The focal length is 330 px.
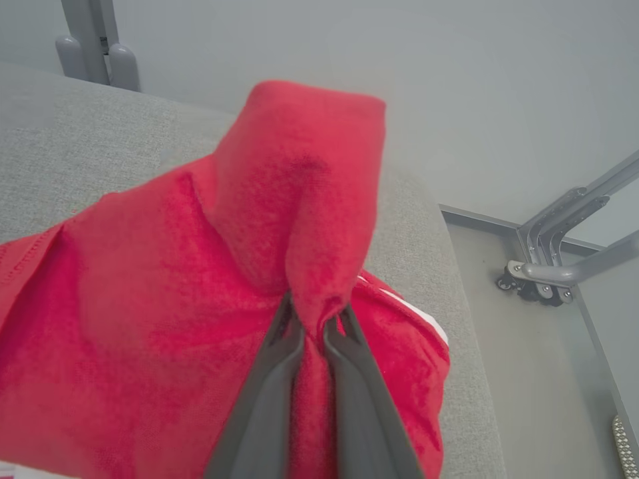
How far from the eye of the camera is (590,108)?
0.582 m

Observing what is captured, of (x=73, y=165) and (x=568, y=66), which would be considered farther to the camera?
(x=568, y=66)

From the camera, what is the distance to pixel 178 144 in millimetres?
290

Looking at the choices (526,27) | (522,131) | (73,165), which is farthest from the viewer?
(522,131)

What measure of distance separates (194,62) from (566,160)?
722 millimetres

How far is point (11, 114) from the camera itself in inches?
9.93

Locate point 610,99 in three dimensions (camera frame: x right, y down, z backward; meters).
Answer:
(0.492, -0.237, -0.566)

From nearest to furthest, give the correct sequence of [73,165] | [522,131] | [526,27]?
[73,165] → [526,27] → [522,131]

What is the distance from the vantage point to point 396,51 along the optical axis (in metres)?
0.521

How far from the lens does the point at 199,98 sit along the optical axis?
58.6 centimetres

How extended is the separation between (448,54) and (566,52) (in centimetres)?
17.6

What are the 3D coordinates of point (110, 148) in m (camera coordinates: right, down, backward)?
(-0.168, -0.073, -0.261)

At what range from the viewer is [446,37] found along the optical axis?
0.503 metres

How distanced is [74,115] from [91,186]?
8.8 cm

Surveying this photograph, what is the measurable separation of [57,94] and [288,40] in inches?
13.30

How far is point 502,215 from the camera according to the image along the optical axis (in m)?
0.812

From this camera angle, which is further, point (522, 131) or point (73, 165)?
point (522, 131)

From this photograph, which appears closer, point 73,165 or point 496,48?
point 73,165

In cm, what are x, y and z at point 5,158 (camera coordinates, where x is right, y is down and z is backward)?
(-22.5, -5.9, -22.5)

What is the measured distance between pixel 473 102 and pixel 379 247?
1.437 ft

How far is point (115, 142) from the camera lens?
267 mm

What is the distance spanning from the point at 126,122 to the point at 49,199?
4.07 inches

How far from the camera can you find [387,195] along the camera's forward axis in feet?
1.084
